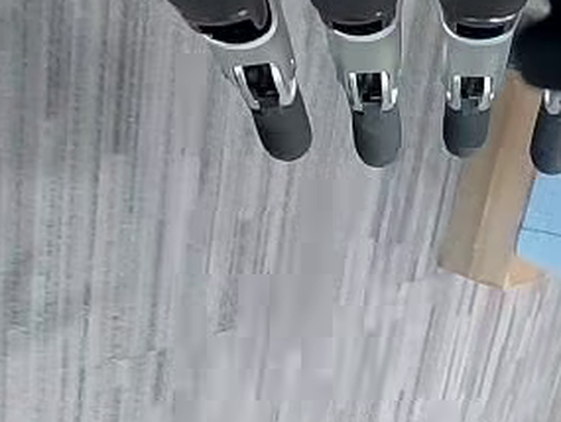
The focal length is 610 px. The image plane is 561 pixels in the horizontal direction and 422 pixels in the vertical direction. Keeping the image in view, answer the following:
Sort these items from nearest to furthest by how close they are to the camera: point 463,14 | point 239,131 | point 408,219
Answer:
1. point 463,14
2. point 239,131
3. point 408,219

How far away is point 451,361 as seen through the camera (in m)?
1.33

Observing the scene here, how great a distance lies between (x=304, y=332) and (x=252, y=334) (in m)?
0.10

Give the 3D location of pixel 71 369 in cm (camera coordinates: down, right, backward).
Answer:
(16.8, -21.3, -69.0)

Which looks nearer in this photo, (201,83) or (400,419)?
(201,83)

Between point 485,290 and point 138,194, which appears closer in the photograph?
point 138,194

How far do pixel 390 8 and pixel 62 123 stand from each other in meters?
0.52

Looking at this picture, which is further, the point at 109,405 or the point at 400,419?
the point at 400,419

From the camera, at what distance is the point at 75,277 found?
26.22 inches

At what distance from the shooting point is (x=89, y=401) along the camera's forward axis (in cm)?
71.6

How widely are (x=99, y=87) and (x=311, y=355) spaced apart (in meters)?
0.52

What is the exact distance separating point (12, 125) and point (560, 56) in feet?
1.91

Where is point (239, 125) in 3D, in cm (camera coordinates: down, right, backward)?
(-9.6, -4.3, -74.8)

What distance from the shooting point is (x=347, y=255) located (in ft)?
3.15

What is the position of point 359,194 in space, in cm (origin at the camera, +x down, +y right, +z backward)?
(-2.6, 11.9, -93.8)

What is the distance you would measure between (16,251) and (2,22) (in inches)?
7.65

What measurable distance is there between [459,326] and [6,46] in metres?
1.03

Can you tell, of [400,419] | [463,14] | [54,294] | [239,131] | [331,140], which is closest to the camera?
[463,14]

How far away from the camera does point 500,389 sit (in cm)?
160.9

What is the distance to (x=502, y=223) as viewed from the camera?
1.07m

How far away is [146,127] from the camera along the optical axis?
0.67 m

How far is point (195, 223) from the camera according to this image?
745mm

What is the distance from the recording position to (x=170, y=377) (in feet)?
2.56
